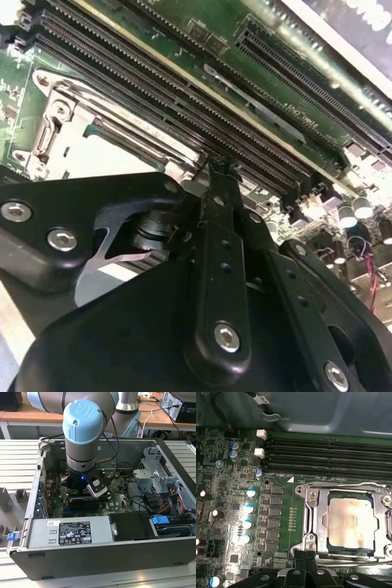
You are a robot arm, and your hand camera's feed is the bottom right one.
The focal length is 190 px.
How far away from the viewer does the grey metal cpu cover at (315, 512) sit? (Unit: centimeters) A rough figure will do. Around 18 centimeters
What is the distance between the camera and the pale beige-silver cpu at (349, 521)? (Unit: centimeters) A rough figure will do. Around 17 centimeters
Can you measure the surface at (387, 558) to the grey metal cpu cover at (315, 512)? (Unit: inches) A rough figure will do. Around 3 inches
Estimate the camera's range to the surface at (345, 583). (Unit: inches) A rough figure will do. Around 4 inches
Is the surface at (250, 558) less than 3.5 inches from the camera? No
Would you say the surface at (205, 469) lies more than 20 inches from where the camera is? No
